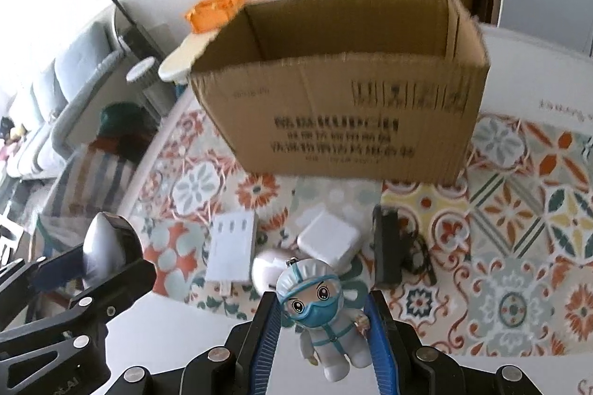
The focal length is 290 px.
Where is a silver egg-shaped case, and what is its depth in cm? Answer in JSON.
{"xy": [268, 272], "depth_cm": 24.1}
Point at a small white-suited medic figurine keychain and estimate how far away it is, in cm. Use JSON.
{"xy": [322, 320], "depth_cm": 10.2}
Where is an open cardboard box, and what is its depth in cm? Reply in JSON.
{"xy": [341, 114], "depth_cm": 21.0}
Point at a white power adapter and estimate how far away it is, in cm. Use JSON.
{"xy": [329, 239], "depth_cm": 24.4}
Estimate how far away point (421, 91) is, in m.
0.17
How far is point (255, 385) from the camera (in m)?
0.07
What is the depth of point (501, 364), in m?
0.20
